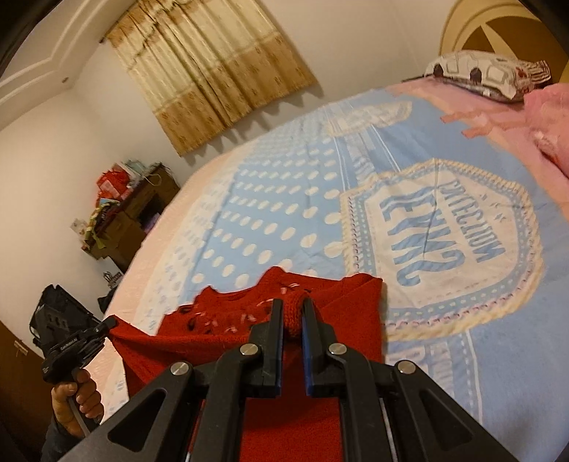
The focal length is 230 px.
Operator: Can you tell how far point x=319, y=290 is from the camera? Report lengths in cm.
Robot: 28.6
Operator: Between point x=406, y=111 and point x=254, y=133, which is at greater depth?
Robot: point x=254, y=133
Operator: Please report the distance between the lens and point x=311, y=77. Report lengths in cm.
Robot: 163.4
